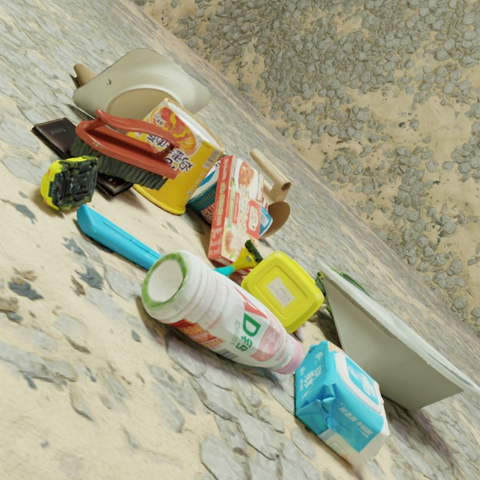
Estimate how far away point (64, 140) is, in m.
0.81
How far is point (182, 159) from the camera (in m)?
0.89
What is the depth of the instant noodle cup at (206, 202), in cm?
102.2
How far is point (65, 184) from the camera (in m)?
0.66
